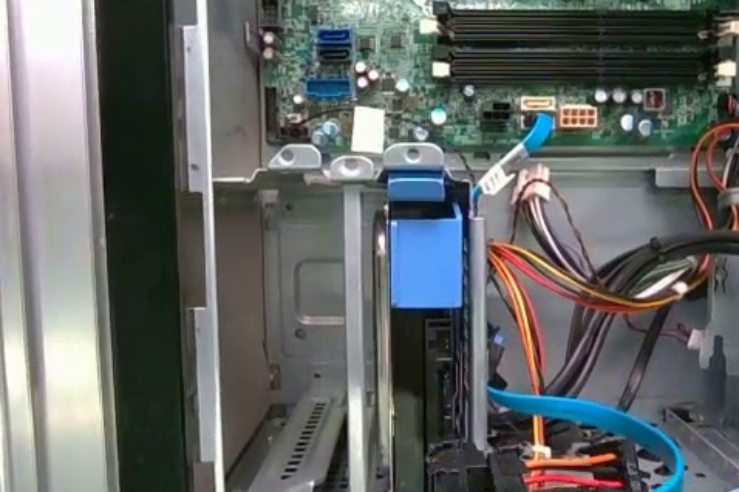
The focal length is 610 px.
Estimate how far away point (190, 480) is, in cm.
16.8
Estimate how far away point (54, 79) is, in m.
0.33
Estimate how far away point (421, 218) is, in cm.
18.1
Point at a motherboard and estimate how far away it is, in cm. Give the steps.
Location: (444, 5)
Edges: (260, 10), (733, 10)
Apparent span = 733 - 260 = 473 px
Physical span: about 23.9 cm
Distance = focal length * physical span / apparent span = 610 * 23.9 / 473 = 30.8 cm
